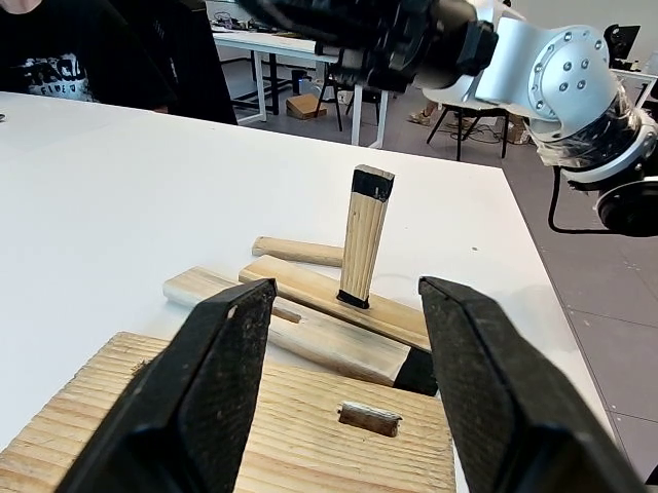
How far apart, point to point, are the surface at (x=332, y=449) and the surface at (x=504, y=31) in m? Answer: 0.270 m
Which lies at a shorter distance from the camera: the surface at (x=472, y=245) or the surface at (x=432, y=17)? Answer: The surface at (x=432, y=17)
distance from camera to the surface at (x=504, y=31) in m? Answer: 0.189 m
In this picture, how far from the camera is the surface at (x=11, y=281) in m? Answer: 0.284 m
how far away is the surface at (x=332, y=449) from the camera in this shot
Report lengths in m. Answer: 0.179 m
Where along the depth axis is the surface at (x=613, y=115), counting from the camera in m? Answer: 0.214 m
